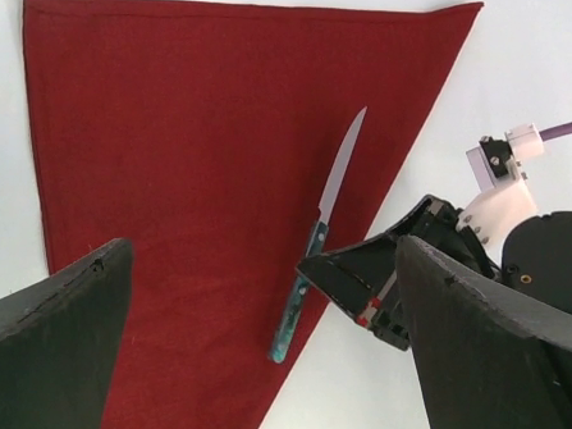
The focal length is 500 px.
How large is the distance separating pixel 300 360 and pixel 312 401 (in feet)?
0.12

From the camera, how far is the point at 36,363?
88 mm

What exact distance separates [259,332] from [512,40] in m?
0.47

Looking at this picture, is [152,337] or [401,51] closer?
[152,337]

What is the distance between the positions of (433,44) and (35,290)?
527mm

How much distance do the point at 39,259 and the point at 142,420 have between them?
14.0 centimetres

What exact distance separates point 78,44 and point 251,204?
0.19m

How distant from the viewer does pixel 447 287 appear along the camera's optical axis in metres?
0.11

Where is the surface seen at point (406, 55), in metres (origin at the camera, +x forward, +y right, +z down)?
(0.526, 0.127, -0.168)

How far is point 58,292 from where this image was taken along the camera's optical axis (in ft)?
0.33

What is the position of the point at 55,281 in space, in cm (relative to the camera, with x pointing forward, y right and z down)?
(10.7, -5.0, 1.4)

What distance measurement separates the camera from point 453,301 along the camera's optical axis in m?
0.11

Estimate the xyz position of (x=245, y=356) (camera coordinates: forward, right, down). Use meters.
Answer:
(0.407, -0.033, 0.114)

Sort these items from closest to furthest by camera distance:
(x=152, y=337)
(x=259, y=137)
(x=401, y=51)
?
1. (x=152, y=337)
2. (x=259, y=137)
3. (x=401, y=51)

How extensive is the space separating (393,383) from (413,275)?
1.181ft

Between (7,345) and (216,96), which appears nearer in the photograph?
(7,345)

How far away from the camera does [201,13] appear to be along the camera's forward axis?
0.44 m

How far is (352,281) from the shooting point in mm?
370

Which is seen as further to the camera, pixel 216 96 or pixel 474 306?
pixel 216 96

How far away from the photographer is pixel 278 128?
17.80 inches

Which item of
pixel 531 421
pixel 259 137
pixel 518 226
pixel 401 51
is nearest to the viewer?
pixel 531 421

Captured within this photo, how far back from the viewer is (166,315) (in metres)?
0.39

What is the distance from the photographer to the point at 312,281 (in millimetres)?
391
